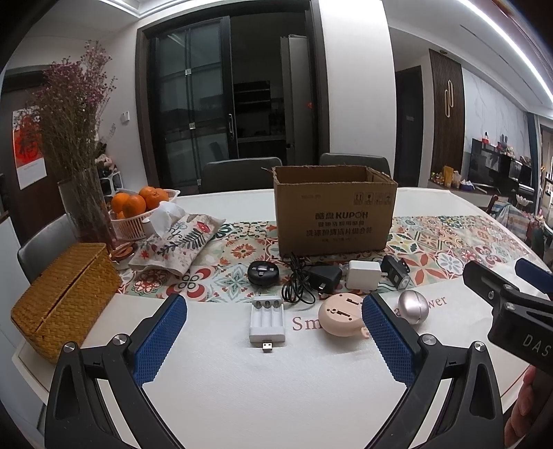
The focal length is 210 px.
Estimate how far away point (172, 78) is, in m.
1.28
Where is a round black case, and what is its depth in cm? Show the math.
Location: (263, 273)
Edge pixels: (246, 272), (279, 276)
Apparent span = sqrt((279 - 246)**2 + (276 - 272)**2) = 33 px
True span ~ 5.5 cm
Distance from the camera = focal length * true span / apparent span = 210 * 5.5 / 33 = 35.0 cm
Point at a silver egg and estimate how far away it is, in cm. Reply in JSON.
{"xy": [413, 306], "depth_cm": 24.3}
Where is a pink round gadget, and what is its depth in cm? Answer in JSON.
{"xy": [340, 316], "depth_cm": 24.4}
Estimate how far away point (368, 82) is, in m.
1.21
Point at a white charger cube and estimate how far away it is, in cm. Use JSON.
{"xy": [363, 275], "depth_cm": 31.0}
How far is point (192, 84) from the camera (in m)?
1.32
